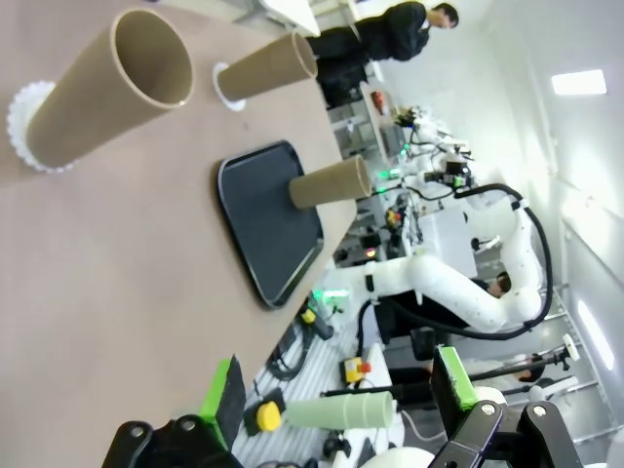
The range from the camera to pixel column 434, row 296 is 98.9 centimetres.
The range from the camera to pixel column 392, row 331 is 264.1 centimetres.
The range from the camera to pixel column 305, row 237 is 77.9 centimetres.
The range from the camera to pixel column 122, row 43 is 22.8 centimetres.
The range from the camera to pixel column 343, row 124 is 233.7 centimetres.
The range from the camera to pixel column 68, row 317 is 26.5 centimetres.
